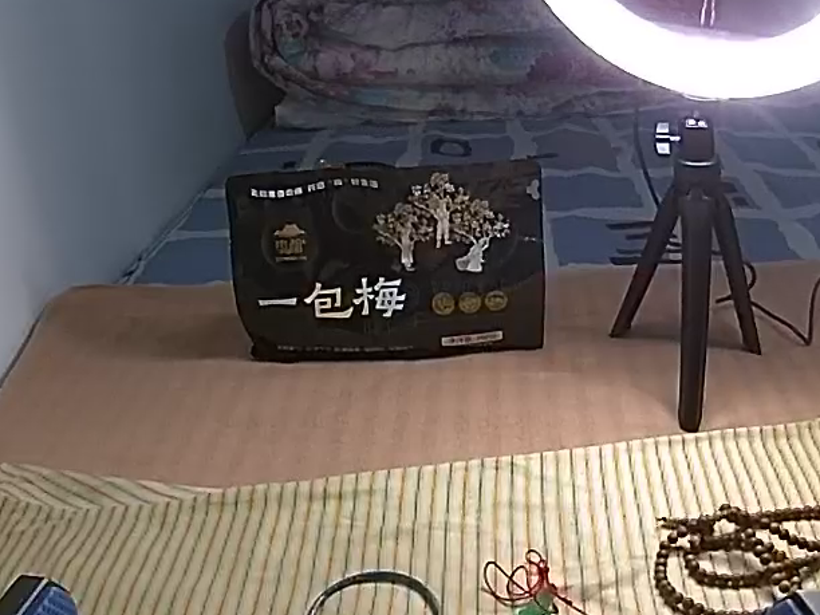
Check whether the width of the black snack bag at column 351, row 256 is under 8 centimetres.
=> No
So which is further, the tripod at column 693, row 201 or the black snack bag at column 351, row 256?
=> The black snack bag
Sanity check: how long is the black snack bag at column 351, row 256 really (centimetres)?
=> 23.3 centimetres
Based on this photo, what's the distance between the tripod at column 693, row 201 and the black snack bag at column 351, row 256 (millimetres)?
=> 249 millimetres
